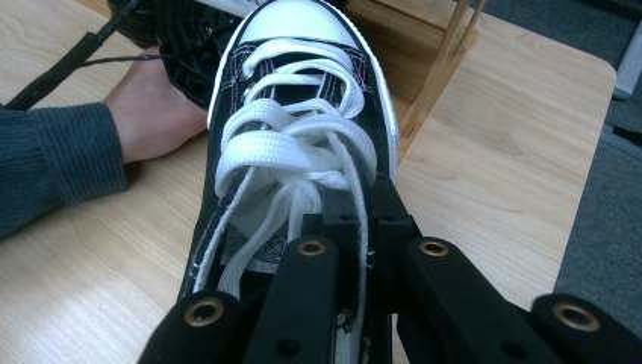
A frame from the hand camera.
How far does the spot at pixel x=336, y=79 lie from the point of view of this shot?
5.4 in.

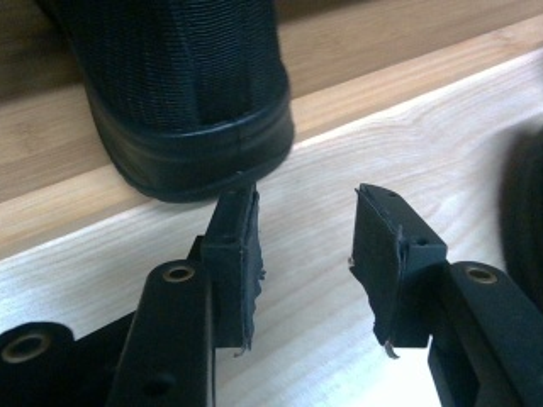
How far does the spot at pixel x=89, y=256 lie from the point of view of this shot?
6.3 in.

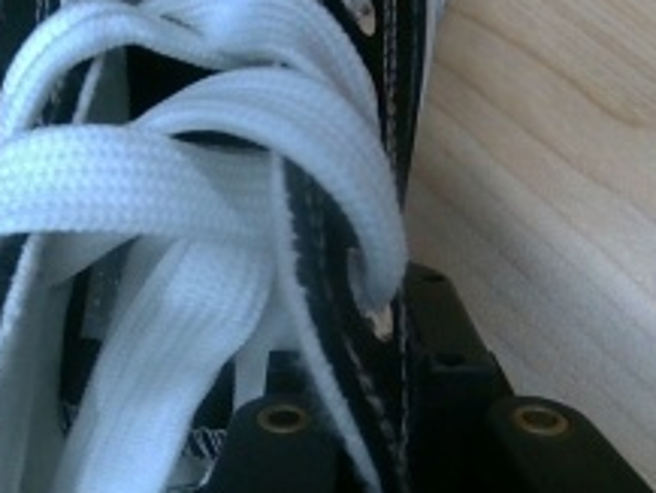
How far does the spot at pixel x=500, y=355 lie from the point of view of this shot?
5.6 in.

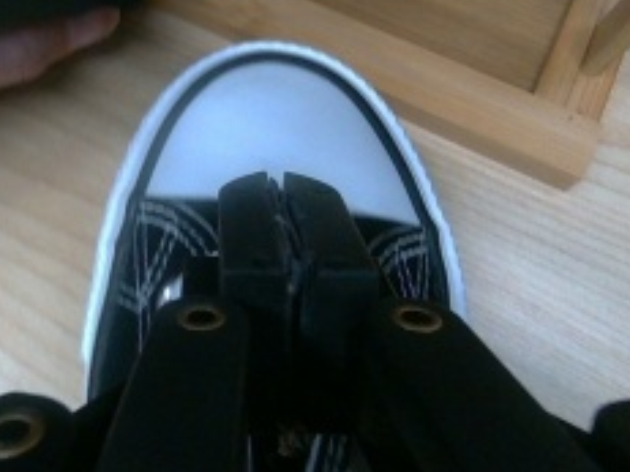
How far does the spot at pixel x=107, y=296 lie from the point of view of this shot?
4.4 in.

